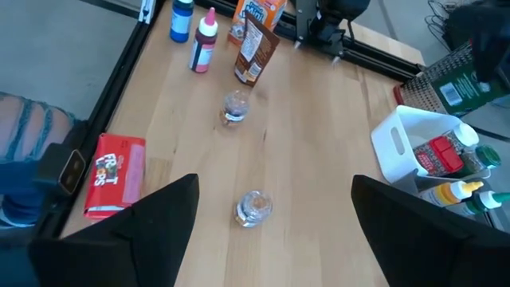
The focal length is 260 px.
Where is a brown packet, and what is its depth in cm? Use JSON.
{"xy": [260, 41], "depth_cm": 42.0}
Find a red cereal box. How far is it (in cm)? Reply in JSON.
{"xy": [119, 156], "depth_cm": 22.6}
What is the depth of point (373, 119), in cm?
57.6
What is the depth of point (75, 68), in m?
1.30
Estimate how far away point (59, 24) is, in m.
1.40
